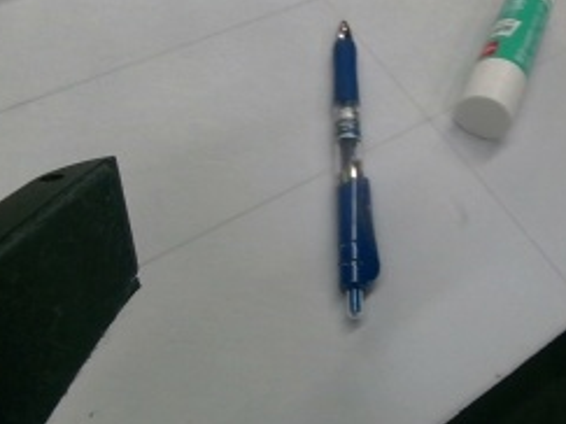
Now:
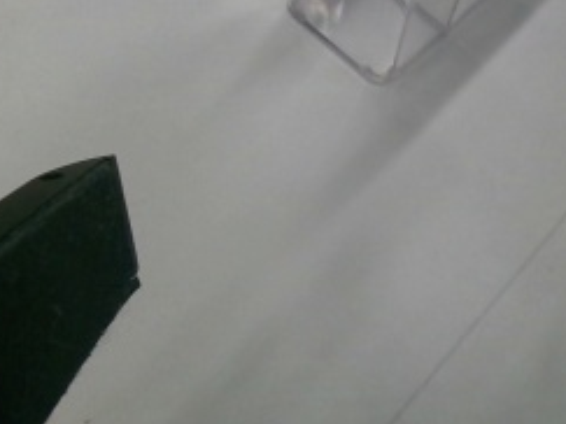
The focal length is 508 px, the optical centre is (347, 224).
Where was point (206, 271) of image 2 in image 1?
out of view
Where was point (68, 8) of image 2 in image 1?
out of view
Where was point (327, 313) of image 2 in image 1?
out of view
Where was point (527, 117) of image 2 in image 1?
out of view
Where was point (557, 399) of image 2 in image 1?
[449, 5]
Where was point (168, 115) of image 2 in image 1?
out of view
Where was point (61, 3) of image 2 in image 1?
out of view
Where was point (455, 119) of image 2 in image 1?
out of view
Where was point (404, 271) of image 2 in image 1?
out of view
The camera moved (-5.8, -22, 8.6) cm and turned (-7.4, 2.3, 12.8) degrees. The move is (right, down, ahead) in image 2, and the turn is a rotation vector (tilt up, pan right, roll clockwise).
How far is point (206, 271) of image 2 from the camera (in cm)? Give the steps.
In image 1: out of view, so can't triangulate
Depth ≈ 17.8 cm
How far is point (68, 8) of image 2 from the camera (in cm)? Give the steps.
In image 1: out of view, so can't triangulate
Depth ≈ 21.3 cm
